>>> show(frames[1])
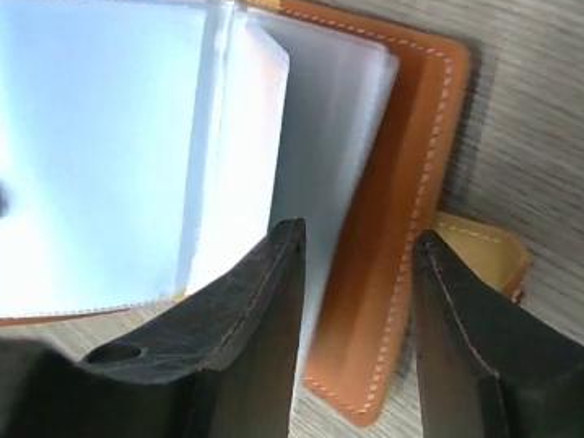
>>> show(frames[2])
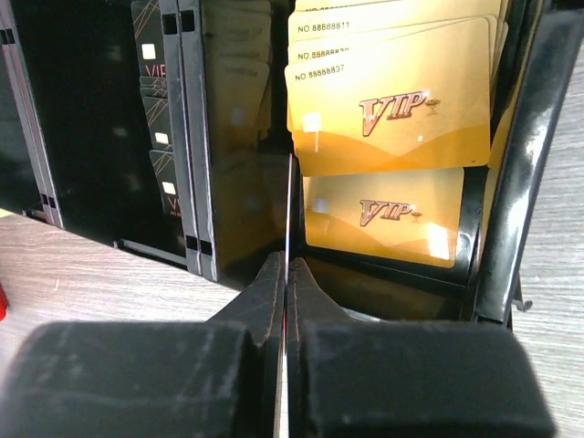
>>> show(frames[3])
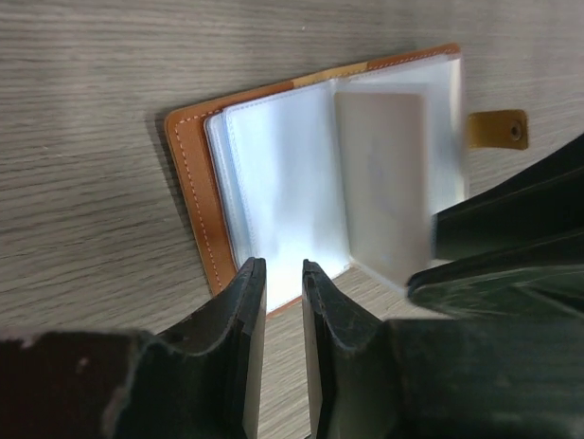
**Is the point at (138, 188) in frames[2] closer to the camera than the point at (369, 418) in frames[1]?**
No.

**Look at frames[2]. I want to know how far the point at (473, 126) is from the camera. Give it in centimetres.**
About 14.0 centimeters.

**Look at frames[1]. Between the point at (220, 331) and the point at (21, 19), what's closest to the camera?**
The point at (220, 331).

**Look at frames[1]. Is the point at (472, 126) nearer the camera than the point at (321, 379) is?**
Yes.

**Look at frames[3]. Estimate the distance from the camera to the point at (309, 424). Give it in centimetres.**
About 22.2 centimeters.

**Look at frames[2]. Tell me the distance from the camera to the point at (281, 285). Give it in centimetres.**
About 10.6 centimeters.

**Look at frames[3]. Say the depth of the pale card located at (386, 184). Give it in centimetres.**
About 16.1 centimeters.

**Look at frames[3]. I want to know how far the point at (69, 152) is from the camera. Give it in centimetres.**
About 11.8 centimeters.

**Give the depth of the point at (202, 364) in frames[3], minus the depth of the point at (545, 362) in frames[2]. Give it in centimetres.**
-13.7 centimeters.

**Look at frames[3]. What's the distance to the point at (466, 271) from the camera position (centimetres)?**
About 12.8 centimeters.

